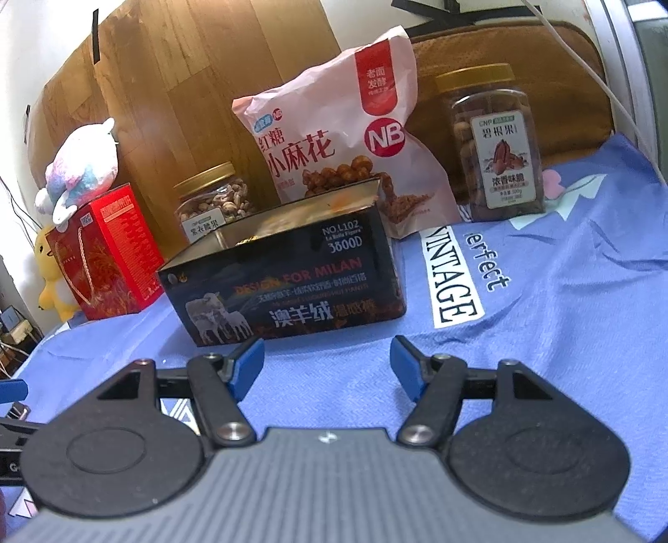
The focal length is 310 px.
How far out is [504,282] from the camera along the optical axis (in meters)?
0.199

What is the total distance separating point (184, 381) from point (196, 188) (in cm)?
32.8

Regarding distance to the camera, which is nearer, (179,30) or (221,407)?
(221,407)

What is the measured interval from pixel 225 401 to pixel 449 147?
35.6 centimetres

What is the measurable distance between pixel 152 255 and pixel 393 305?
42.5 cm

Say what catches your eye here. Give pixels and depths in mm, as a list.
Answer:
- pink snack bag (347, 138): 306 mm

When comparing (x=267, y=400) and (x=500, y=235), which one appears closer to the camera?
(x=267, y=400)

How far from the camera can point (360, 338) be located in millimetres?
212

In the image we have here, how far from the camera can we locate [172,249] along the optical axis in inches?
19.94

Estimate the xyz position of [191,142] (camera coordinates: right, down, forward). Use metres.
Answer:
(-0.207, -0.195, 0.416)

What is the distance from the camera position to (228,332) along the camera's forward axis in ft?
0.835

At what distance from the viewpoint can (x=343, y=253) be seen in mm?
203

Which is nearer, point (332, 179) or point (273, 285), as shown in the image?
point (273, 285)

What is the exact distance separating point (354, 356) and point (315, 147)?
0.229m

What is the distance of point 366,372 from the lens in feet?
0.566

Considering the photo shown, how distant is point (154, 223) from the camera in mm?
492

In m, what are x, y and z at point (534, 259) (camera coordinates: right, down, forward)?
(0.159, -0.008, 0.200)

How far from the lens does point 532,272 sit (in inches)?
7.44
